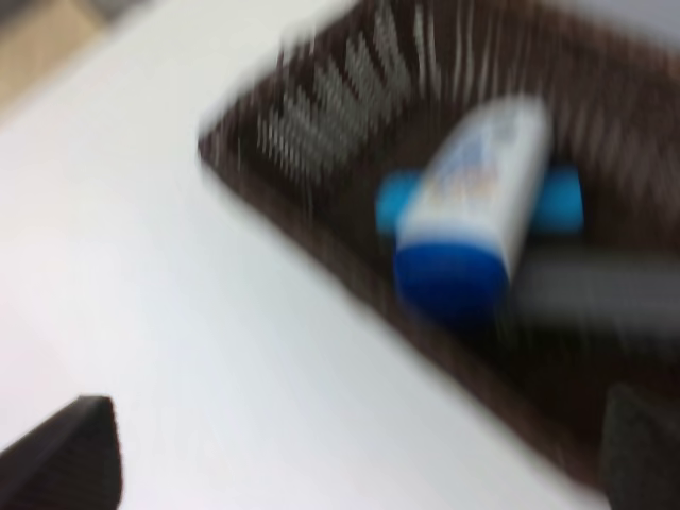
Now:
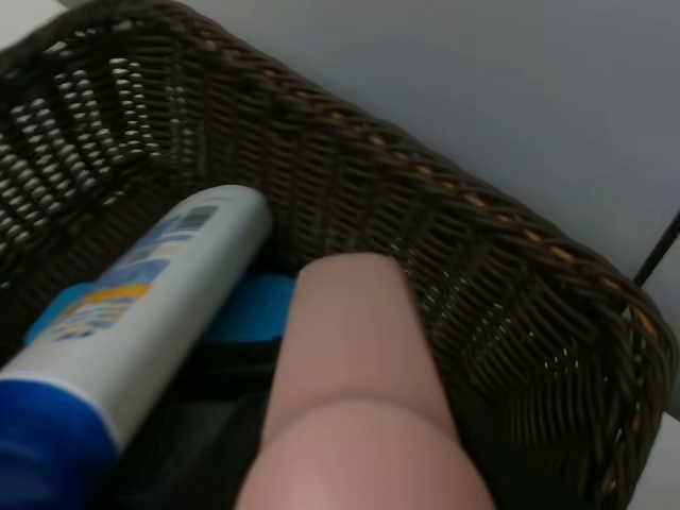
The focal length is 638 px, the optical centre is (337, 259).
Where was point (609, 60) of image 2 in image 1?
out of view
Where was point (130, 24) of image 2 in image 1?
out of view
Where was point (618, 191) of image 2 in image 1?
out of view
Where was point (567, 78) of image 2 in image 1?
out of view
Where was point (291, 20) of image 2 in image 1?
out of view
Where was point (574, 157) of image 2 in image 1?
out of view
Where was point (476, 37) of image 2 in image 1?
out of view
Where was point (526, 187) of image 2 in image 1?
out of view
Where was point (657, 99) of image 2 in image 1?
out of view
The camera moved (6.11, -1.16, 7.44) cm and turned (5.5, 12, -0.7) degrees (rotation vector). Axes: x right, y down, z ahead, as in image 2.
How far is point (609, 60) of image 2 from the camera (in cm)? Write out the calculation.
Match in image 1: out of view, so can't triangulate
Depth by eye ≈ 25.0 cm
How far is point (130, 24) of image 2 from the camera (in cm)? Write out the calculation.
Match in image 1: out of view, so can't triangulate
Depth by eye ≈ 30.4 cm
